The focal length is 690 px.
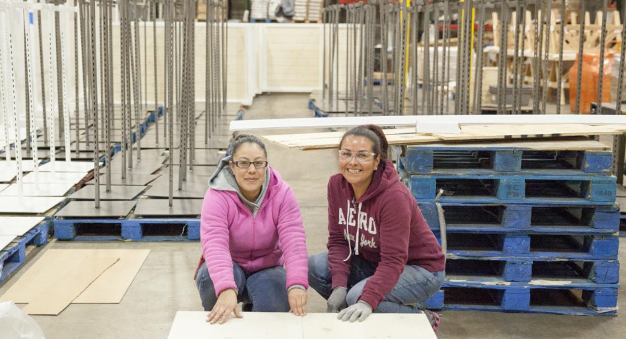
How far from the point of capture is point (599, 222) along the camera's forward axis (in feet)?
12.7

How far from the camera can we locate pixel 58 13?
7551 mm

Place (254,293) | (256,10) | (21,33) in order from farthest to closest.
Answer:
1. (256,10)
2. (21,33)
3. (254,293)

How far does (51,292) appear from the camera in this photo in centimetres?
432

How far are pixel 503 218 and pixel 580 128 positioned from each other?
0.76 meters

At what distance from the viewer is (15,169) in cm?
656

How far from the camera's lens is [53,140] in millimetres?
6133

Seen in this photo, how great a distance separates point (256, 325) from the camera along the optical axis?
2.75 m

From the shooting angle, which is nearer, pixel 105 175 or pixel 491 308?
pixel 491 308

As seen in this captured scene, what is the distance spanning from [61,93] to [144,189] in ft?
8.21

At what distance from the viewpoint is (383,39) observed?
31.0ft

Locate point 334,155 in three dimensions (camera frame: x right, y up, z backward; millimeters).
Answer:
(298, 185, -9484)

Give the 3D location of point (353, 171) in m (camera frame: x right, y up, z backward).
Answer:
(0.18, -0.01, -3.18)

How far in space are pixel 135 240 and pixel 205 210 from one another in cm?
230

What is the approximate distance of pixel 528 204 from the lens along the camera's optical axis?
386 centimetres

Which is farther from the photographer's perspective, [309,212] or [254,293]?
[309,212]

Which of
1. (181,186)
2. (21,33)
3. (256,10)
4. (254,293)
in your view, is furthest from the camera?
(256,10)

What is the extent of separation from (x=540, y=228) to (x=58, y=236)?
3559 millimetres

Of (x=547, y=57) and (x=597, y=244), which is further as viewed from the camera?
(x=547, y=57)

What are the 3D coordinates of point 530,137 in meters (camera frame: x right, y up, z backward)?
(1.27, 0.19, -4.07)

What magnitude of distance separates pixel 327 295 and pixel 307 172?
476 cm

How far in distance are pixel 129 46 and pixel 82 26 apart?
164 cm

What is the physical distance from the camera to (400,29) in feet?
23.7
